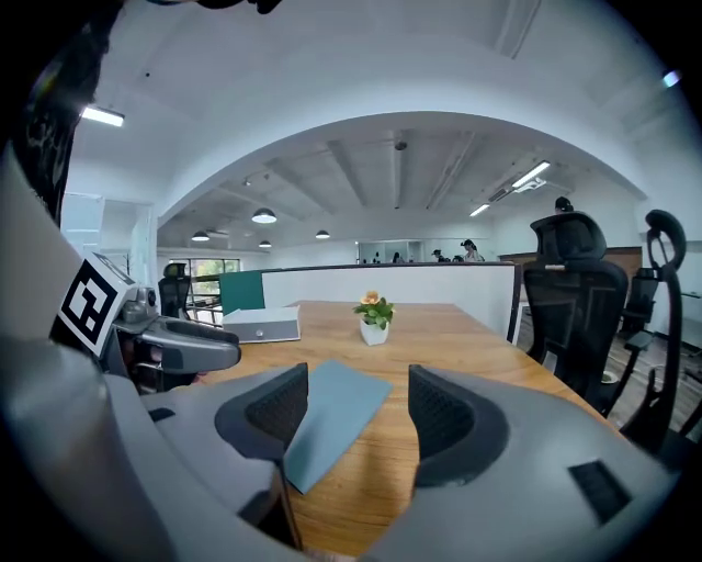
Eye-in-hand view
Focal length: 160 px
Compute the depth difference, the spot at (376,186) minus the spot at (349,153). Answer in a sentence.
The spot at (376,186) is more remote from the camera than the spot at (349,153) by 1.44 m.

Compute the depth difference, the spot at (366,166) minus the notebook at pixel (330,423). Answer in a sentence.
The spot at (366,166) is more remote from the camera than the notebook at pixel (330,423) by 3.30 m.

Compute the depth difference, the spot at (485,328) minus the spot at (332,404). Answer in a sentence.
The spot at (485,328) is more remote from the camera than the spot at (332,404) by 0.28 m.

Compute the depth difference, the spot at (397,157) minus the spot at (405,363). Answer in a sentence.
The spot at (397,157) is more remote from the camera than the spot at (405,363) by 2.75 m.

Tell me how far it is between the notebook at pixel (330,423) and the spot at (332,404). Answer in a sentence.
The real-world distance between the notebook at pixel (330,423) and the spot at (332,404) is approximately 0.04 m.

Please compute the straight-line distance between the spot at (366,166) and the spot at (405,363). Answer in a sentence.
The distance from the spot at (366,166) to the spot at (405,363) is 4.37 m.

